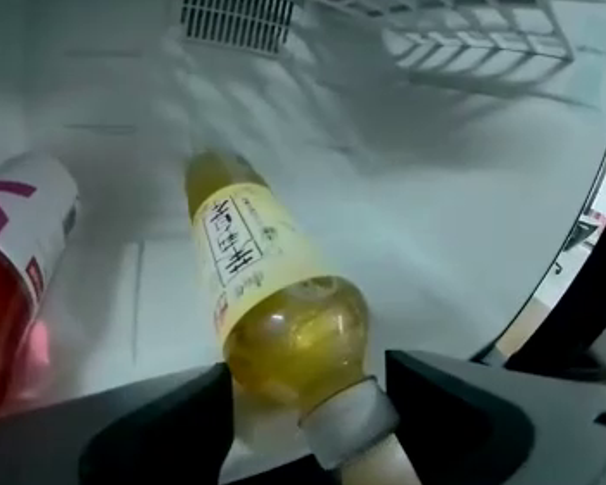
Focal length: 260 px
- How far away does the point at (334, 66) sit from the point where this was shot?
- 8.6 inches
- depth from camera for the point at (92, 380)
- 3.7 inches
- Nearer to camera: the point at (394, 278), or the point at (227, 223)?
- The point at (227, 223)
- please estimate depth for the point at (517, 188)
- 6.3 inches
